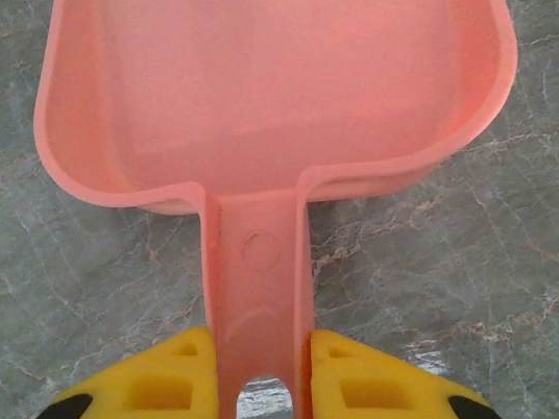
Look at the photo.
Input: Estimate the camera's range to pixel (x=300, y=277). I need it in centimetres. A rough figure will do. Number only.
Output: 9
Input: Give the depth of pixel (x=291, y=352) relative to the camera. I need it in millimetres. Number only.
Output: 91
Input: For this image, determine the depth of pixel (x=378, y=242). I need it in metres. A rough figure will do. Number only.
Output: 0.16
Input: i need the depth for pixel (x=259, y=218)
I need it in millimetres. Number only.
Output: 104
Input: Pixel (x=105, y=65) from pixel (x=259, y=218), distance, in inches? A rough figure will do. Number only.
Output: 4
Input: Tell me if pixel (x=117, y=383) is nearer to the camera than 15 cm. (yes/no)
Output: yes
